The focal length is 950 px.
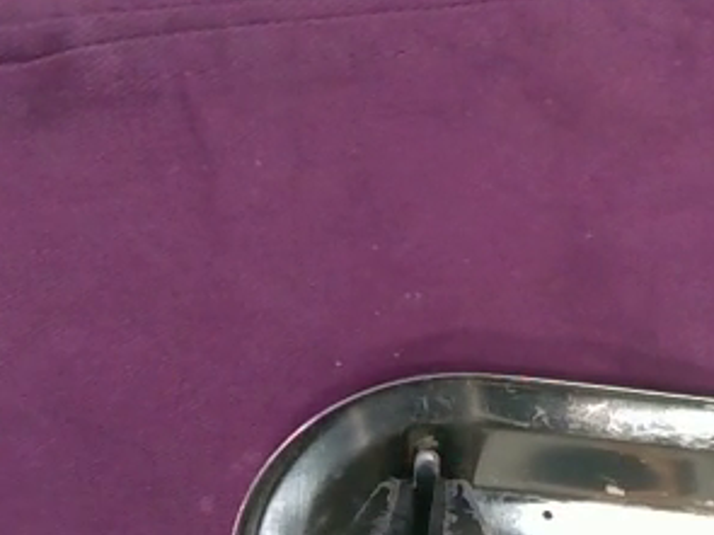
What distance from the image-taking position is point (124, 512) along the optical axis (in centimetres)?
15.1

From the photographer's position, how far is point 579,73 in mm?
137

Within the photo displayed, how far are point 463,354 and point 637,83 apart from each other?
48 mm

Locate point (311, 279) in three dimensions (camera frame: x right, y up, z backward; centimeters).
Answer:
(-0.7, -0.2, -14.4)

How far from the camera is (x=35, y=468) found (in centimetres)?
15.1

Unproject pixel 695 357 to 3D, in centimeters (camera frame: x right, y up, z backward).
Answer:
(5.3, -1.4, -14.1)

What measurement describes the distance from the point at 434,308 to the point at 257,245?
2.8 centimetres

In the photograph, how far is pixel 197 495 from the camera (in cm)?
15.0

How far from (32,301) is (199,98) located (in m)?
0.04

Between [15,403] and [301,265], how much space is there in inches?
1.92

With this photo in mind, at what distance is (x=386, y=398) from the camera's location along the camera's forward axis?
5.70 inches

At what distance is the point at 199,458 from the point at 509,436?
0.158 feet

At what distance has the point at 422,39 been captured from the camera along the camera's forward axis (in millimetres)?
138

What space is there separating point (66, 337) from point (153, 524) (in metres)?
0.03

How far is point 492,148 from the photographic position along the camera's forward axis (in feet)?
0.46

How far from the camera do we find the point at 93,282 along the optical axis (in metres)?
0.15

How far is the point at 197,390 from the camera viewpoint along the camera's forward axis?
14.8 cm

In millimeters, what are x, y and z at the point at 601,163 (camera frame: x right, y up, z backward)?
(37, 16, -139)
